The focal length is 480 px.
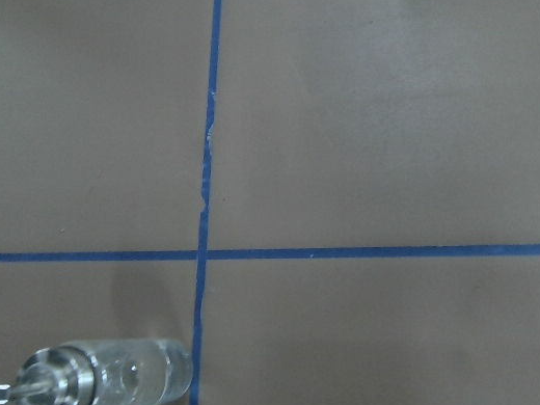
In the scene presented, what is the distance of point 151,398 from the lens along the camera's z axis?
401 mm

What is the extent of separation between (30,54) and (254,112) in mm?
310

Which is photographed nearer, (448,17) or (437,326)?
(437,326)

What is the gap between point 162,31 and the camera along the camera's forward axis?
1.861 ft

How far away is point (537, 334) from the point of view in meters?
0.396

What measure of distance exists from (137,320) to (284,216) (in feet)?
0.600

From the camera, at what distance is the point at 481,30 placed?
46.8cm

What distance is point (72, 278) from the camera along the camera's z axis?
52.3 centimetres

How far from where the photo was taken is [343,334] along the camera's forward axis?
17.19 inches

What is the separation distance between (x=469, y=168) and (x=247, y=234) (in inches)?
8.74

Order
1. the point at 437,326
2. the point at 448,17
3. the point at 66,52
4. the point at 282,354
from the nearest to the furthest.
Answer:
the point at 437,326 → the point at 282,354 → the point at 448,17 → the point at 66,52

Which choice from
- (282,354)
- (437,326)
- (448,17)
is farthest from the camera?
(448,17)

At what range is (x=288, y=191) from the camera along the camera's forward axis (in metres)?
0.482

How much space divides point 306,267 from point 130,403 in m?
0.191

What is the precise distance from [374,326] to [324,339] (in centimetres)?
4.7

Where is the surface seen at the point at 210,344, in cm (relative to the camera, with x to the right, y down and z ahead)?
(-5.8, 13.8, 46.7)

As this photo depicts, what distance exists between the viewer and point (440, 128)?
1.498 ft

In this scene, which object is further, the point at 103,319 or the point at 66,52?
the point at 66,52

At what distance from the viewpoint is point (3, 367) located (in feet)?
1.705

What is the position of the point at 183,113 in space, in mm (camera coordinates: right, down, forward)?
(-95, -98, 535)

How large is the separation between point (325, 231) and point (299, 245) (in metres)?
0.029

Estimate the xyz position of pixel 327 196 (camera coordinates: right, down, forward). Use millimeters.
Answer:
(57, -6, 470)
